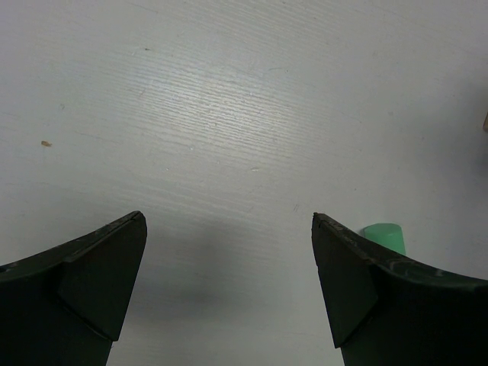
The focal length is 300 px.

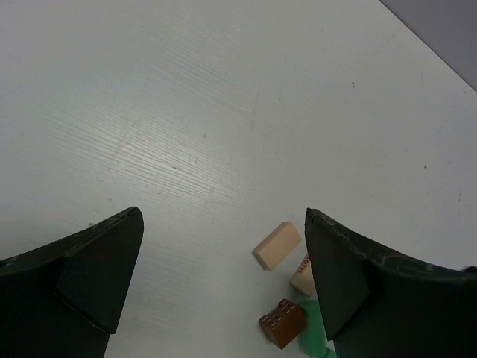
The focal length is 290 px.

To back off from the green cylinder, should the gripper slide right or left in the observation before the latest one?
left
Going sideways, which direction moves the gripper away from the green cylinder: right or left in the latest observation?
left
